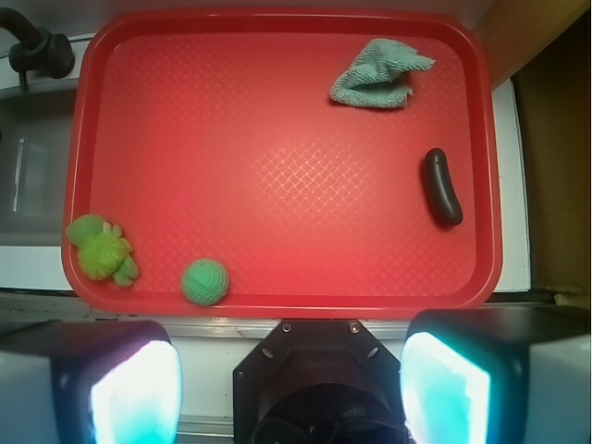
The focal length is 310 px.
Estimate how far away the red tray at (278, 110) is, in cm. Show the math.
Actual size ≈ 43.4 cm
Edge pixels: (70, 159), (496, 168)
Size in the image = √((496 − 70)² + (168 − 159)²) = 426 px
Distance = focal length × actual size ÷ size in the image = 310 × 43.4 ÷ 426 = 31.6 cm
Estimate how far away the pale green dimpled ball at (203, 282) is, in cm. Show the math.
Actual size ≈ 4.3 cm
Edge pixels: (181, 282), (228, 282)
Size in the image = 228 − 181 = 47 px
Distance = focal length × actual size ÷ size in the image = 310 × 4.3 ÷ 47 = 28.4 cm
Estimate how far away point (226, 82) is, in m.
0.32
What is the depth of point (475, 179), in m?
0.31
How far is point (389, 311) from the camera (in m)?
0.28
